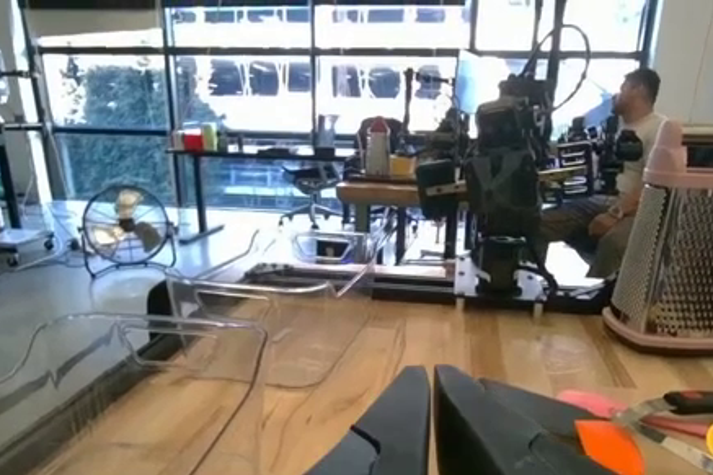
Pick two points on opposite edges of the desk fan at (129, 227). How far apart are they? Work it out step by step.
Actual size ≈ 63.8 cm
Endpoints: (82, 234), (168, 223)
Size in pixels = √((168 - 82)² + (234 - 223)²) = 87 px
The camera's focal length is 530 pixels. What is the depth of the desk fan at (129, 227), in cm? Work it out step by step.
Distance from the camera = focal length × actual size / size in pixels = 530 × 63.8 / 87 = 388.7 cm
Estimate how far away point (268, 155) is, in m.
4.34
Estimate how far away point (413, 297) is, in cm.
78.0
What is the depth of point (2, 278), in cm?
387.7
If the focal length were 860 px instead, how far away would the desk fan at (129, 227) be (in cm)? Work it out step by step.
Distance from the camera = focal length × actual size / size in pixels = 860 × 63.8 / 87 = 630.7 cm
